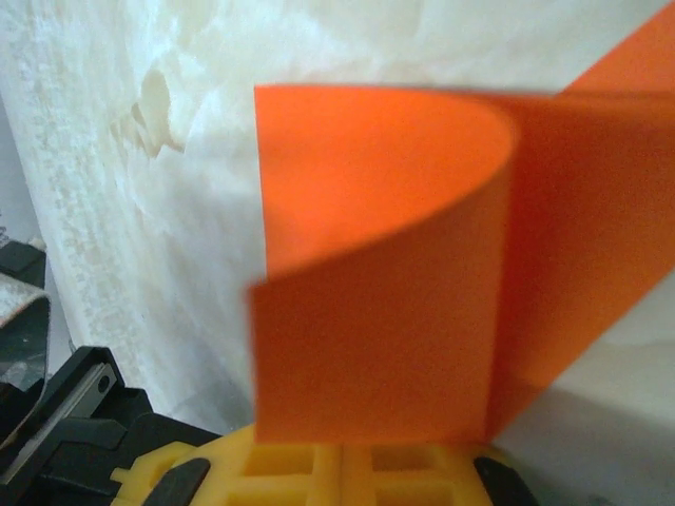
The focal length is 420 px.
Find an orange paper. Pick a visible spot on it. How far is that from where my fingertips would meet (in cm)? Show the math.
Where the fingertips would meet: at (340, 414), depth ≈ 9.3 cm
Orange paper: at (460, 237), depth ≈ 5.7 cm
Ahead = object depth - fingertip depth = 5.7 - 9.3 = -3.6 cm
Right of the fingertips ≈ 1.6 cm
Down from the fingertips ≈ -3.8 cm
Straight-line distance = √(ahead² + right² + down²) = √((-3.6)² + 1.6² + (-3.8)²) = 5.5 cm
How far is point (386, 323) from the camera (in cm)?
6.5
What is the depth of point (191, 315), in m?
0.165
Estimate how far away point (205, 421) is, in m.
0.188
